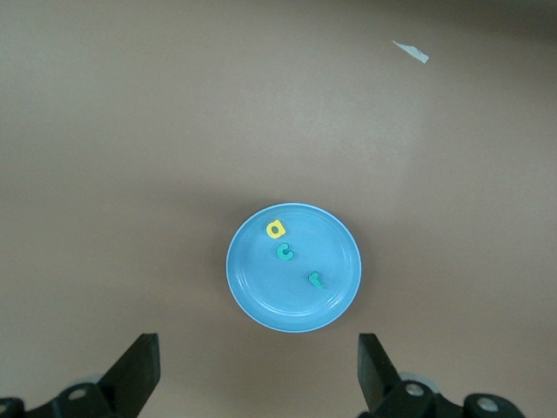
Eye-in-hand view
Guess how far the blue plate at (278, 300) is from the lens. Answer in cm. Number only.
52.3
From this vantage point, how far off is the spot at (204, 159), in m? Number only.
0.499
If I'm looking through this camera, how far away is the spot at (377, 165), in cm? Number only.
48.6
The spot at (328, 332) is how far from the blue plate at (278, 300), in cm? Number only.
9.6
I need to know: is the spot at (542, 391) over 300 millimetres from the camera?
Yes.
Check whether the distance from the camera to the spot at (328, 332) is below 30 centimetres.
No.
